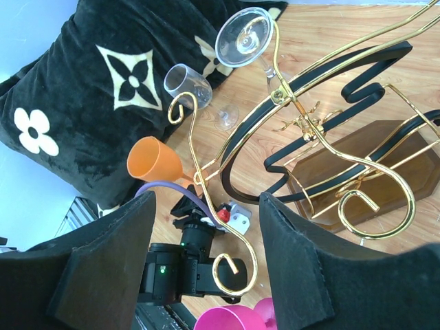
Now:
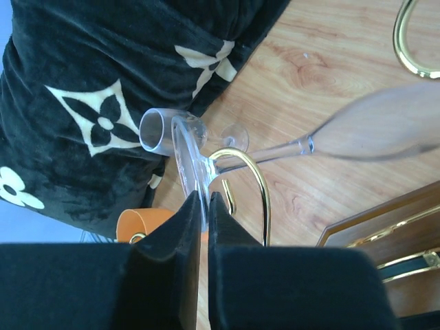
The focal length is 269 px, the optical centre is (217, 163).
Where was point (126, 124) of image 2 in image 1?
[148, 86]
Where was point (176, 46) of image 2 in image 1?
[195, 36]
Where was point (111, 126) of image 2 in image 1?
[137, 85]
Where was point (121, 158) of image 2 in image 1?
[136, 116]
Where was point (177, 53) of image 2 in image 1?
[195, 41]
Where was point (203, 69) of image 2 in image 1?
[209, 61]
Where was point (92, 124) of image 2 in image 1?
[123, 80]
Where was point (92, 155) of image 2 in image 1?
[115, 108]
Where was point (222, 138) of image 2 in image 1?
[218, 113]
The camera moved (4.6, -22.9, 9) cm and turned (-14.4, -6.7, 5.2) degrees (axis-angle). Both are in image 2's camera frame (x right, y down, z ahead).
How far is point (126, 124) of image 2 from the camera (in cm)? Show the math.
Match in image 1: (148, 86)
Lens distortion: small
Without the rotation = (148, 86) rotated by (14.4, 6.7, -5.2) degrees = (165, 15)
Shift in y = 15 - 124 = -109 px
Pixels from centre = 15 - 163 = -148 px
Depth = (focal length * move down - pixels from centre * move ahead) / shift = (269 * (-22.9) - (-148) * 9) / (-109) = (-6160.1 - (-1332)) / (-109) = -4828.1 / (-109) = 44.3 cm
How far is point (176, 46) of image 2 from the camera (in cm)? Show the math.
Match in image 1: (195, 36)
Lens distortion: small
Without the rotation = (195, 36) rotated by (14.4, 6.7, -5.2) degrees = (209, -57)
Shift in y = -57 - 46 = -103 px
Pixels from centre = -57 - 163 = -220 px
Depth = (focal length * move down - pixels from centre * move ahead) / shift = (269 * (-22.9) - (-220) * 9) / (-103) = (-6160.1 - (-1980)) / (-103) = -4180.1 / (-103) = 40.6 cm
